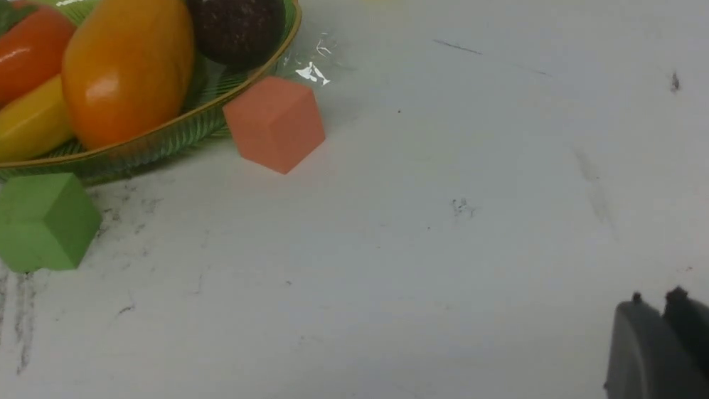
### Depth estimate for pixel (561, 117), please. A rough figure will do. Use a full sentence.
The camera depth at pixel (561, 117) is 356 mm.

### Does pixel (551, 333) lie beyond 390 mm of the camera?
No

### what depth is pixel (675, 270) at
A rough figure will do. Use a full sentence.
The camera is separated from pixel (675, 270) by 271 mm.

